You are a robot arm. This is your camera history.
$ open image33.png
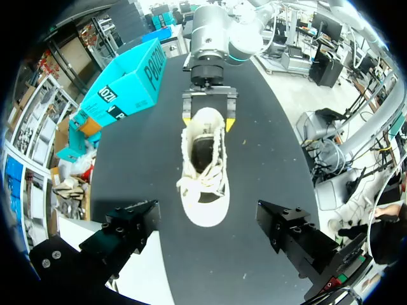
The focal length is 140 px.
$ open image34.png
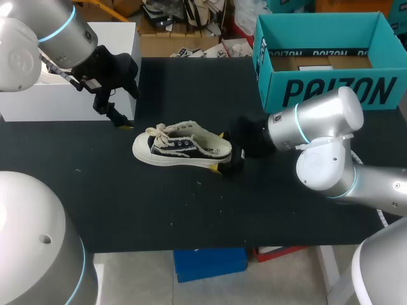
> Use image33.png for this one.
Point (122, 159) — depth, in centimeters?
36.1
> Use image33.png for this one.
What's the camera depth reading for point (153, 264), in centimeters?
21.0
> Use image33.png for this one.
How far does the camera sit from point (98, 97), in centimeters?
31.0
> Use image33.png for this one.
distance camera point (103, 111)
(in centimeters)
37.0
